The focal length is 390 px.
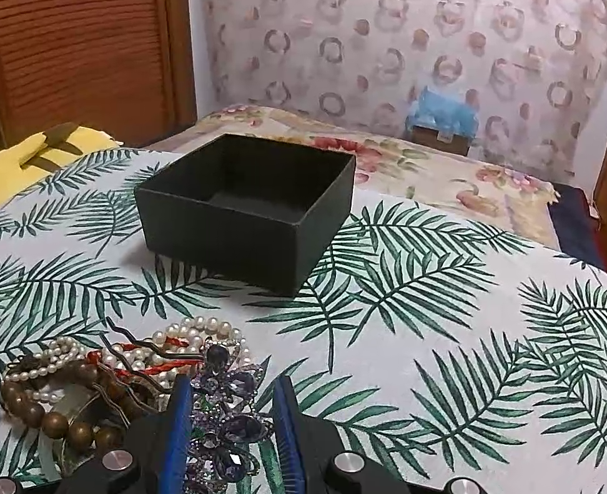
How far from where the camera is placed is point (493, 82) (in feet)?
5.719

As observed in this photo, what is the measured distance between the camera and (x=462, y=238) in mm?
326

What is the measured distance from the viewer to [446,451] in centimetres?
16.6

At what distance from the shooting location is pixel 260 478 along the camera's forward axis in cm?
15.1

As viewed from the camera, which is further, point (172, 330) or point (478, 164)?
point (478, 164)

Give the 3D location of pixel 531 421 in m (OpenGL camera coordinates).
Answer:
(0.138, -0.094, -0.179)

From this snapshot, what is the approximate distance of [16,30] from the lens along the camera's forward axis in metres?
0.650

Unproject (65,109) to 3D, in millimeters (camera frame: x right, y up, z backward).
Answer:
(-651, 417, -895)

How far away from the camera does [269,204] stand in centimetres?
35.2

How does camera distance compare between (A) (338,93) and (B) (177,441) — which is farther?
(A) (338,93)

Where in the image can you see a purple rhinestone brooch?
[226, 422]

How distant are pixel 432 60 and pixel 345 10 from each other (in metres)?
0.522

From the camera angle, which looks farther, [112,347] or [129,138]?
[129,138]

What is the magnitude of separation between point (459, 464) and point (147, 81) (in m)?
1.393

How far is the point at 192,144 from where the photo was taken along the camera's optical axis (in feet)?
3.745

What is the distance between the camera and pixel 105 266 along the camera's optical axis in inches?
10.65

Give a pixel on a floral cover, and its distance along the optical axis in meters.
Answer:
(423, 159), 1.275 meters

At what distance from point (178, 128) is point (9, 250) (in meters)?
1.236

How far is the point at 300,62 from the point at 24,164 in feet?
5.807
